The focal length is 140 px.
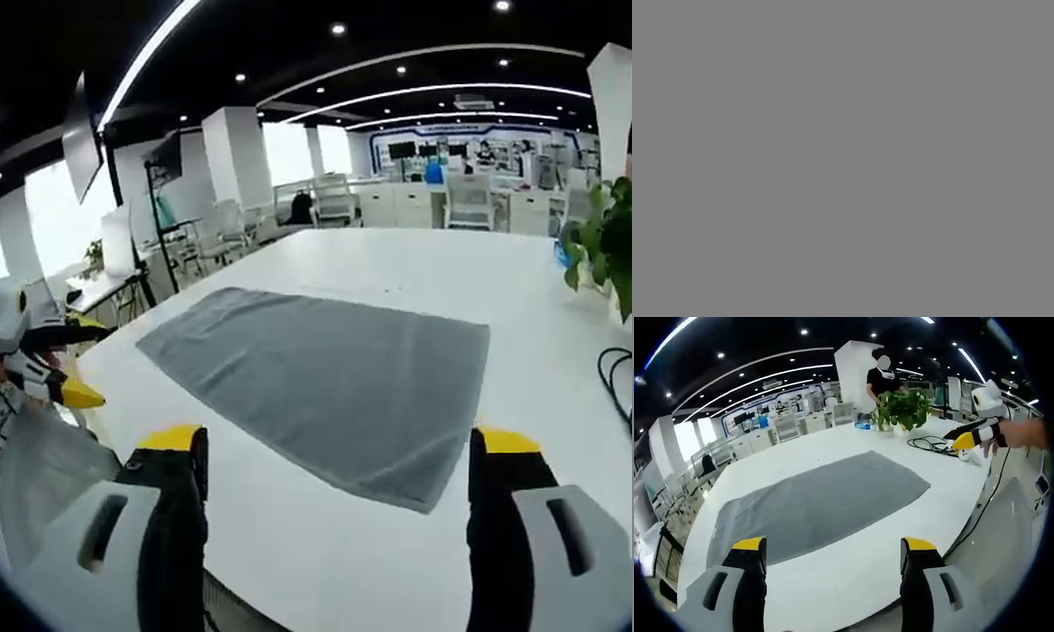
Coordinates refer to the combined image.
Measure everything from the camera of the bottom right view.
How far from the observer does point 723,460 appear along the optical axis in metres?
2.177

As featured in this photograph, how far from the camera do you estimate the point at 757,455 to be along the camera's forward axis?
3.094 ft

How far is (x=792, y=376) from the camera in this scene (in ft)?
15.346

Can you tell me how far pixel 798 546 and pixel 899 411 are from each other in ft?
2.530

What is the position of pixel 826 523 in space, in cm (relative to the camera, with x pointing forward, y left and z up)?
(32.4, 3.2, -11.1)

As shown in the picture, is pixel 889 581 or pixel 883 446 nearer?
pixel 889 581

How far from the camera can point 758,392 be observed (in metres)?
4.684

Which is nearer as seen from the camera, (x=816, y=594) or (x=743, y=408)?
(x=816, y=594)

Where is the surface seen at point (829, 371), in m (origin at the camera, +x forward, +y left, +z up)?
(4.824, 0.465, 4.663)

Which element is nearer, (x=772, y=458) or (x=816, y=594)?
(x=816, y=594)

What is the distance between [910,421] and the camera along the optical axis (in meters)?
0.631

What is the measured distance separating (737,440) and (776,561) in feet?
10.733

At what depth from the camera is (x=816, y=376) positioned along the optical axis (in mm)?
4957

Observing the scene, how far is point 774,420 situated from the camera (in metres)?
2.513

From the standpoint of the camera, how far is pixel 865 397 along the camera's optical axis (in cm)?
278.6

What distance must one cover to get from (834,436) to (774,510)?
70.4cm

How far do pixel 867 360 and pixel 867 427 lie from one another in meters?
2.853
